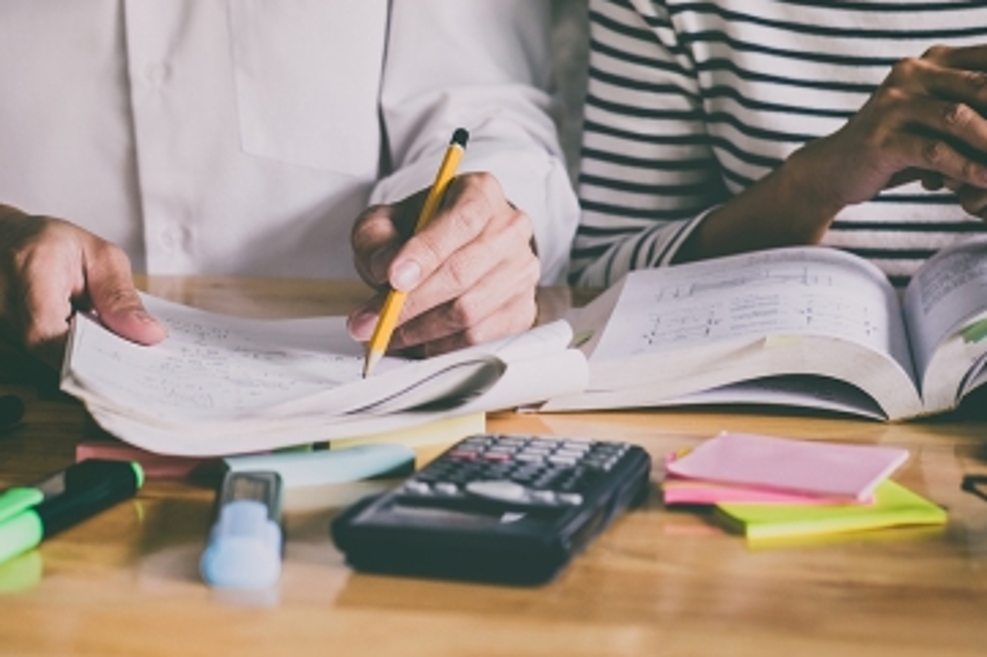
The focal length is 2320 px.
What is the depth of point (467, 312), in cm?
128.1
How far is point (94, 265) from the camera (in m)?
1.277
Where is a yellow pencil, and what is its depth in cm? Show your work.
Location: (421, 224)
Endpoints: (366, 374), (462, 129)
Span in pixels = √((462 − 366)² + (374 − 129)²) = 263 px
Physical span ≈ 13.8 cm
Depth = focal length × physical span / span in pixels = 2320 × 13.8 / 263 = 121.7 cm
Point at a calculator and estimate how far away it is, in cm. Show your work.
Location: (494, 508)
Endpoints: (336, 543), (650, 470)
Span in pixels = √((650 − 336)² + (543 − 470)²) = 322 px
Physical span ≈ 13.7 cm
Depth = focal length × physical span / span in pixels = 2320 × 13.7 / 322 = 98.7 cm
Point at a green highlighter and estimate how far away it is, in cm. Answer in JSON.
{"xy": [34, 513], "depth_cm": 100.5}
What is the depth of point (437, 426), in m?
1.149
